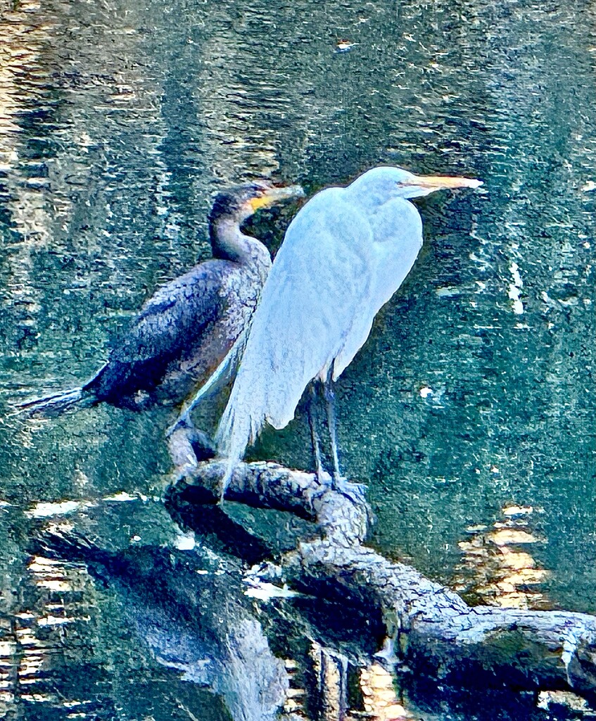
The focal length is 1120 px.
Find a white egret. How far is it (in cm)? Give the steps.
Pixel: (325, 296)
Opposite edges: (224, 492), (406, 172)
Size in pixels = sqrt((406 - 224)**2 + (492 - 172)**2) = 368 px
Physical size ~ 56.0 cm
Depth = focal length * physical size / size in pixels = 1120 * 56.0 / 368 = 170.4 cm
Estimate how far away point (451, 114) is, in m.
1.77
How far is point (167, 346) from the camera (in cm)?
172.8
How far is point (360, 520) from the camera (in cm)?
173.0
